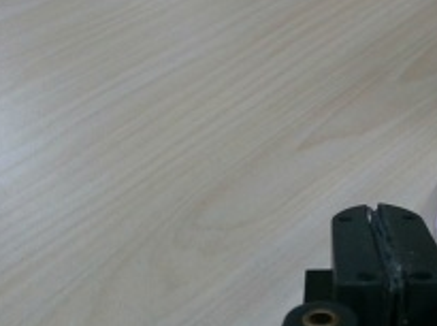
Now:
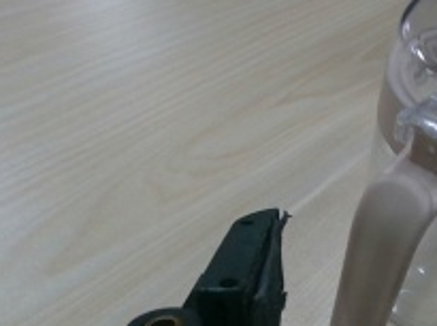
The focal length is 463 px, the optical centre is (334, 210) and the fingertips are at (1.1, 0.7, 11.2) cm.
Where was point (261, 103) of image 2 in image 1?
[281, 147]
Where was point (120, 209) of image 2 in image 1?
[125, 298]
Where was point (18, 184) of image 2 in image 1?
[23, 259]
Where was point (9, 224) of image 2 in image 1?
[13, 316]
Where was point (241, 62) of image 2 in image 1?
[262, 86]
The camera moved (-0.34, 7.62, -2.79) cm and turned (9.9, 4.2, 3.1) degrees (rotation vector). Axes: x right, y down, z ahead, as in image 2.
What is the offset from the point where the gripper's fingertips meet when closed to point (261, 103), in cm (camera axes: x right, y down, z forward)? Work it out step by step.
Same point in image 1: (281, 147)
Lens distortion: small
Corrected for the turn = (281, 147) rotated by (-9.9, -4.2, -3.1) degrees = (246, 231)
Parallax in y = 231 - 103 = 128 px
Pixels from centre = 231 - 210 = 21 px
Depth = (focal length * move down - pixels from centre * move ahead) / parallax = (463 * 7.62 - 21 * (-2.79)) / 128 = (3528.06 - (-58.59)) / 128 = 3586.65 / 128 = 28.0 cm
Right of the camera = (x - centre x) * depth / focal length = (261 - 334) * 28.0 / 463 = -4.4 cm
Down from the camera = (y - centre y) * depth / focal length = (103 - 210) * 28.0 / 463 = -6.5 cm
Offset = (right, down, depth) - fingertips = (-4.4, -6.5, 28.0) - (1.1, 0.7, 11.2) = (-5.5, -7.2, 16.8) cm
Would closing now pinch that exact spot? no
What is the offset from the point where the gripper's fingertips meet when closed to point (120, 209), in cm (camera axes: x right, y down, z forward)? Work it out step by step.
Same point in image 1: (125, 298)
Lens distortion: small
Corrected for the turn = (125, 298) rotated by (-9.9, -4.2, -3.1) degrees = (78, 403)
Parallax in y = 403 - 209 = 194 px
Pixels from centre = 403 - 210 = 193 px
Depth = (focal length * move down - pixels from centre * move ahead) / parallax = (463 * 7.62 - 193 * (-2.79)) / 194 = (3528.06 - (-538.47)) / 194 = 4066.53 / 194 = 21.0 cm
Right of the camera = (x - centre x) * depth / focal length = (120 - 334) * 21.0 / 463 = -9.7 cm
Down from the camera = (y - centre y) * depth / focal length = (209 - 210) * 21.0 / 463 = 0.0 cm
Offset = (right, down, depth) - fingertips = (-9.7, 0.0, 21.0) - (1.1, 0.7, 11.2) = (-10.8, -0.7, 9.8) cm
Would closing now pinch that exact spot? no
